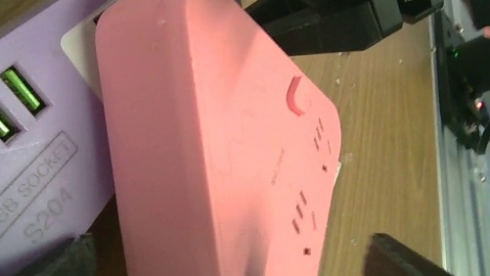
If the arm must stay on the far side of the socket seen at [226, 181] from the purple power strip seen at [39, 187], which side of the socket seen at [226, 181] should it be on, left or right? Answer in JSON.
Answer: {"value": "right"}
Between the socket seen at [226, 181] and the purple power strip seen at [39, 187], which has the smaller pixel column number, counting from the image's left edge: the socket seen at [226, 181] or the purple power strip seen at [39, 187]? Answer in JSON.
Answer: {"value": "the purple power strip"}
